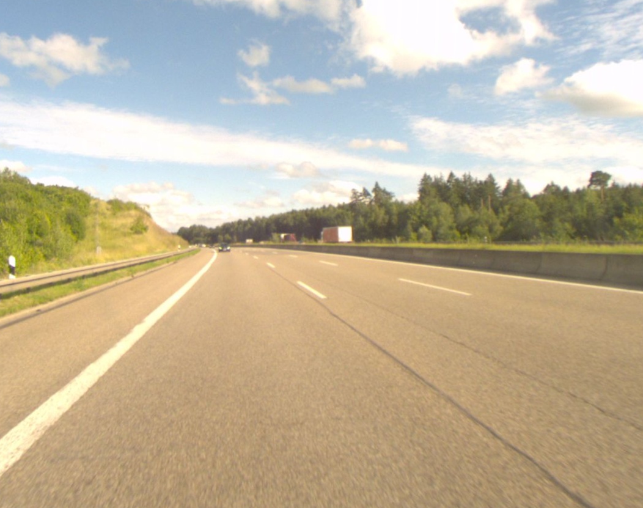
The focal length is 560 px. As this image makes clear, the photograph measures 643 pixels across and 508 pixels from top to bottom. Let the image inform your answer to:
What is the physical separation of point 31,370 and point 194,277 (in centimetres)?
1779

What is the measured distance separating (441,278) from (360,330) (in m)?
11.8

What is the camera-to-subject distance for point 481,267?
25.5 metres

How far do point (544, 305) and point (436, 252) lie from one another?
18.3 meters

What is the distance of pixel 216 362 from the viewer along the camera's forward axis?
750 centimetres

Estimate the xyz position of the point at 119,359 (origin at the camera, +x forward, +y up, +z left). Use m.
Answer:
(7.74, -1.53, 2.99)

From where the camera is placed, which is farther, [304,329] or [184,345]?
[304,329]

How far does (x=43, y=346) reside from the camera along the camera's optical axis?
8.65 meters

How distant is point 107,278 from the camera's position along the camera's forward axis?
22660 mm

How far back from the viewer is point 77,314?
12537 mm

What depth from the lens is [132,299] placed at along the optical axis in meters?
15.8

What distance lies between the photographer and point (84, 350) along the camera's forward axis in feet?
27.3

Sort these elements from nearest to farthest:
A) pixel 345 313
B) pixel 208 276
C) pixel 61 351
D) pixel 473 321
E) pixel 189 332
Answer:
pixel 61 351 → pixel 189 332 → pixel 473 321 → pixel 345 313 → pixel 208 276

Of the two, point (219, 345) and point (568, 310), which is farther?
point (568, 310)

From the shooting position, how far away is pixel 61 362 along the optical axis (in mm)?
7546

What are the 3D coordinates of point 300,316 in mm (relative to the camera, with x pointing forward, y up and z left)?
(12005, -1335, 569)

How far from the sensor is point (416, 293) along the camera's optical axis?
647 inches

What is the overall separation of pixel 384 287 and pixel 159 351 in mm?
11011

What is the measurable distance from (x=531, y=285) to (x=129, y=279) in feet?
54.6

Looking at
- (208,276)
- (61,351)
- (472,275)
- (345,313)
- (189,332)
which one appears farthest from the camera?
(208,276)

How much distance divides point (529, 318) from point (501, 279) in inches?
380

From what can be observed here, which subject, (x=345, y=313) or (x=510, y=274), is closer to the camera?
(x=345, y=313)

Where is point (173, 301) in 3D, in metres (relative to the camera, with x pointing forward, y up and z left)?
(15.18, -1.32, 4.26)
